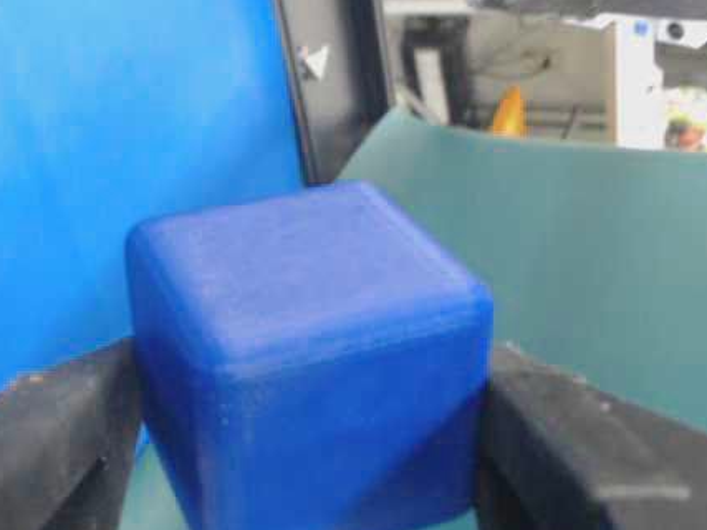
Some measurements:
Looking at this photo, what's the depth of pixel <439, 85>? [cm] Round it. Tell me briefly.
From the lens, pixel <439, 85> is about 300 centimeters away.

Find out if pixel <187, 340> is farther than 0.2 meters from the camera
No

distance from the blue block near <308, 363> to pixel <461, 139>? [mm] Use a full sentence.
Measured in 3D, the distance from the blue block near <308, 363> to pixel <461, 139> is 781 millimeters.

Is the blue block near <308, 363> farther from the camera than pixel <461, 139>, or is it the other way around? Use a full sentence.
Given the blue block near <308, 363> and pixel <461, 139>, the farther one from the lens is pixel <461, 139>.

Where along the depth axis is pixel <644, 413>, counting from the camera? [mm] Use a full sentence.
In this image, the depth of pixel <644, 413> is roughly 117 millimeters.

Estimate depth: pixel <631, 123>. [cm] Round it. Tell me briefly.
The distance between the lens and pixel <631, 123> is 240 centimeters.

